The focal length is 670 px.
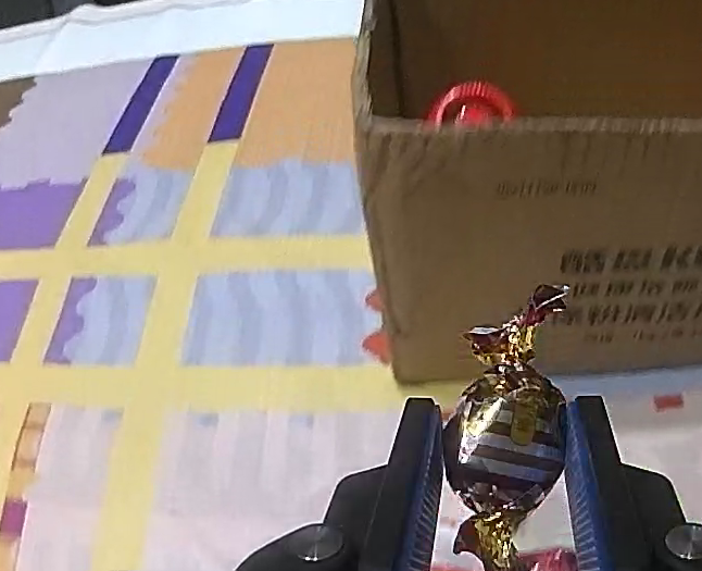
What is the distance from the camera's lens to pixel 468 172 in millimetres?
198

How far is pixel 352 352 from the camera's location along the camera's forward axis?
325 millimetres

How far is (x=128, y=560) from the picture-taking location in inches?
10.63

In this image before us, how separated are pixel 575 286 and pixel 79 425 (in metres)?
0.248

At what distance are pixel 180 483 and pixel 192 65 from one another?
36.6cm

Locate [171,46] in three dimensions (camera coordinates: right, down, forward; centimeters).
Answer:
(-17.1, -21.1, 56.8)

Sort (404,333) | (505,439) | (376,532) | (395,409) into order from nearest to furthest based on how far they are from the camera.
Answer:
(376,532) → (505,439) → (404,333) → (395,409)

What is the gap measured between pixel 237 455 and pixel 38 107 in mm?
400

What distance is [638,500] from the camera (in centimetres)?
8.1

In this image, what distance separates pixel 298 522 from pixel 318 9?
458 mm

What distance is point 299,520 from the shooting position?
0.273 m

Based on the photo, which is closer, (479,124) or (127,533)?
(479,124)

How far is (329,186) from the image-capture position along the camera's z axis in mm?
407

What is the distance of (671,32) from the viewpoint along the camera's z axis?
295 mm

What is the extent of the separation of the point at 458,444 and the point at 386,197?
114mm

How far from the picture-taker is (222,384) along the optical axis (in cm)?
32.4

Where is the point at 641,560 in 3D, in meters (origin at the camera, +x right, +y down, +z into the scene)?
(0.033, 0.034, 0.071)

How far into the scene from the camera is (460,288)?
24.4 centimetres

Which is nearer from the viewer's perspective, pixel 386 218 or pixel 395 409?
pixel 386 218

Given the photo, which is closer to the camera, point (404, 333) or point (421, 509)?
point (421, 509)

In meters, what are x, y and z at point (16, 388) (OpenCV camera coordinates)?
(-0.190, 0.058, 0.339)

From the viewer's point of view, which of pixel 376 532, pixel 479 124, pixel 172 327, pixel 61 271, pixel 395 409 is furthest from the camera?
pixel 61 271

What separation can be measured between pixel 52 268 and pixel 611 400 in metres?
0.333
